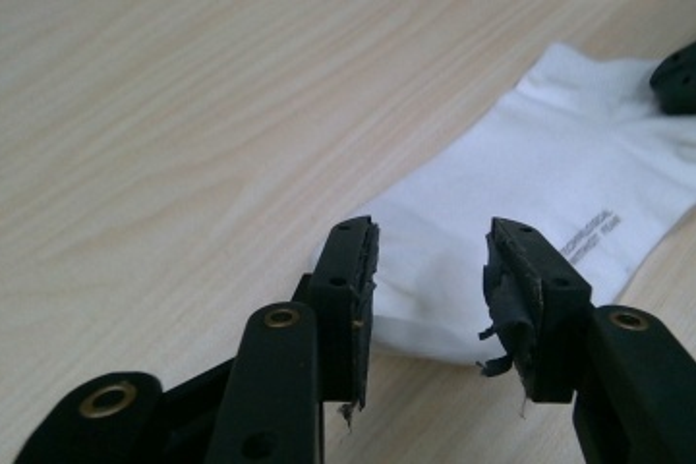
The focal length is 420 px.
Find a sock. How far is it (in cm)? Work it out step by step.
Pixel: (567, 182)
Endpoints: (480, 123), (621, 289)
Apparent span = √((621 − 480)² + (289 − 123)²) = 218 px
True span ≈ 8.5 cm
Distance from the camera = focal length × true span ÷ apparent span = 420 × 8.5 ÷ 218 = 16.4 cm
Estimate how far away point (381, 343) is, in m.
0.134
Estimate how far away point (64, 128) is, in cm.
17.5
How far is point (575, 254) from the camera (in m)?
0.151
